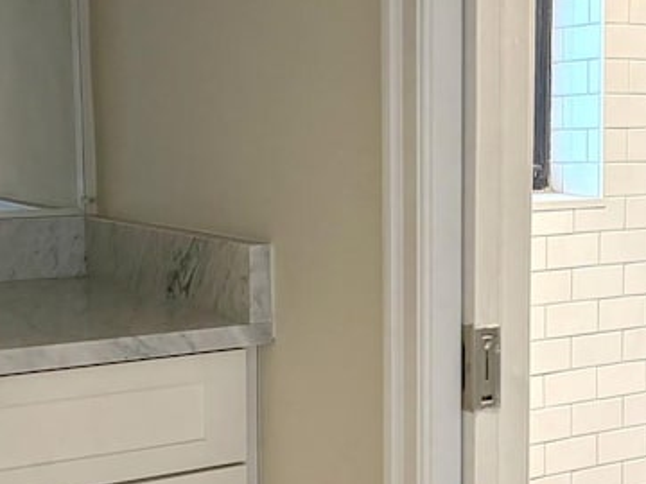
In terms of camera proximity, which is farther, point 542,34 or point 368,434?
point 542,34

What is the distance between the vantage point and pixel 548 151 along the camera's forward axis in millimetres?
2579

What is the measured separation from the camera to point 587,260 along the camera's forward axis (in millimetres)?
2475

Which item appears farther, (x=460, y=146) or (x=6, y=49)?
(x=6, y=49)

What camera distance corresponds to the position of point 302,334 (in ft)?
4.66

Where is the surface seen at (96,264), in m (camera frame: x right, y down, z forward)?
(-0.42, 0.04, 2.01)

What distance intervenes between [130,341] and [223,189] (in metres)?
0.29

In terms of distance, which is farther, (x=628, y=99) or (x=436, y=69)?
(x=628, y=99)

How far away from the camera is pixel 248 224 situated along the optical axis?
5.03ft

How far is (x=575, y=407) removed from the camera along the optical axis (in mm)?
2501

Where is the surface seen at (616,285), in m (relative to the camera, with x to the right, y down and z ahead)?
(0.69, 0.10, 2.52)

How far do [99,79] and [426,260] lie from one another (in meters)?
1.04

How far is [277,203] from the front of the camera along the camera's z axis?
1454 mm

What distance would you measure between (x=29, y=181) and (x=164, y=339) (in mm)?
695

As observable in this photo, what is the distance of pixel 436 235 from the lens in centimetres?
116

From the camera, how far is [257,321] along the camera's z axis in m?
1.49

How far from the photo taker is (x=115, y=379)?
142 cm

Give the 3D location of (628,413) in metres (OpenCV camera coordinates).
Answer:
(0.74, 0.41, 2.57)

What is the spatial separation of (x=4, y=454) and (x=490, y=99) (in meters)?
0.75

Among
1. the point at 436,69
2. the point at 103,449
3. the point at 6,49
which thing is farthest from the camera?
the point at 6,49

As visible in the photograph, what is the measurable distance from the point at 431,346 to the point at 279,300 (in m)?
0.34

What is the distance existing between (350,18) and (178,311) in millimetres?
565

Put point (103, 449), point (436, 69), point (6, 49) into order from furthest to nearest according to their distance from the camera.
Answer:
point (6, 49) > point (103, 449) > point (436, 69)
